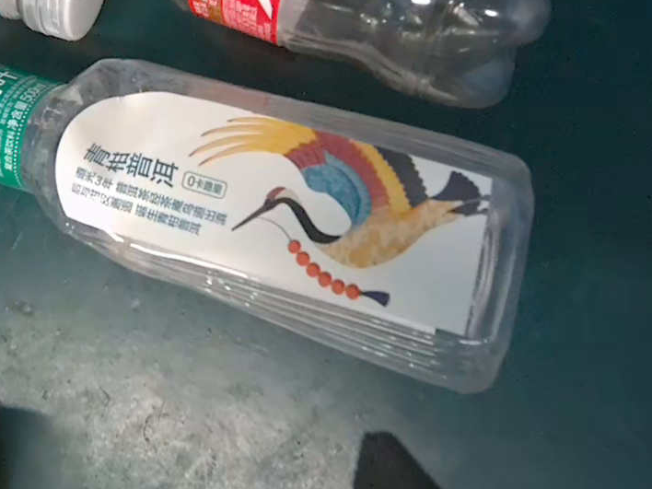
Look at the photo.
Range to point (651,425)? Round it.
Looks like 24 cm.
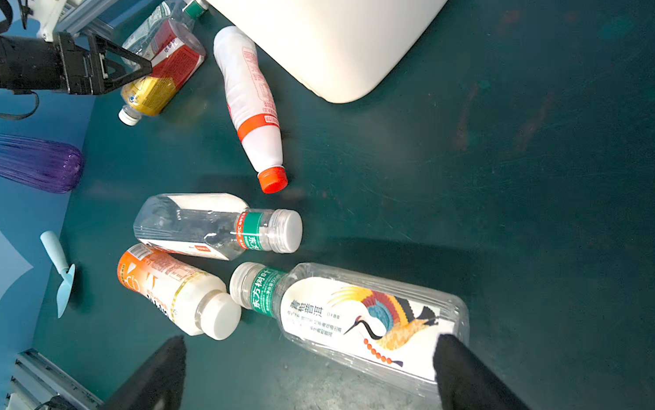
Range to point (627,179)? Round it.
Looks like 21 cm.
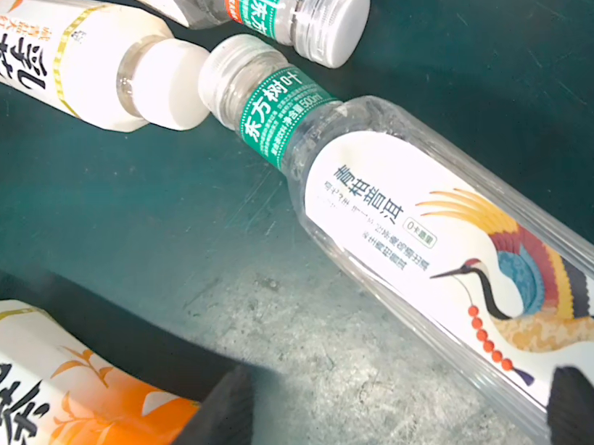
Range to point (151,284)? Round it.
Looks like 30 cm.
